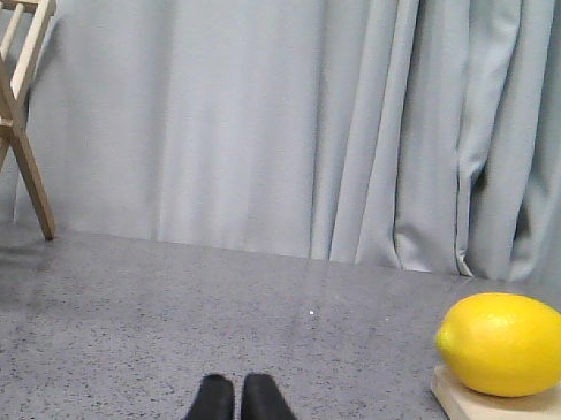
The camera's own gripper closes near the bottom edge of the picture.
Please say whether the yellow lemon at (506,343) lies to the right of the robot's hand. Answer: yes
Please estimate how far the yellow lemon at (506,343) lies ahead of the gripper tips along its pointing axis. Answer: around 19.2 centimeters
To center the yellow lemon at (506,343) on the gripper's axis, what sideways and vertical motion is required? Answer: 15.8 centimeters right, 9.4 centimeters down
